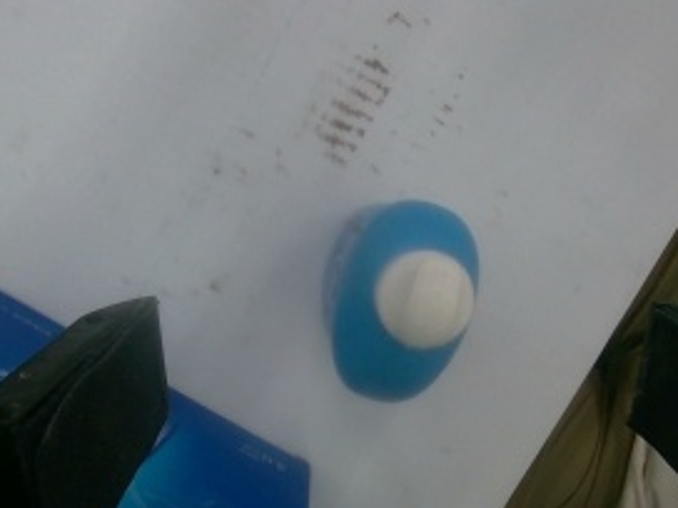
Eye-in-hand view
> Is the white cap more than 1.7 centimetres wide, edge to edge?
Yes.
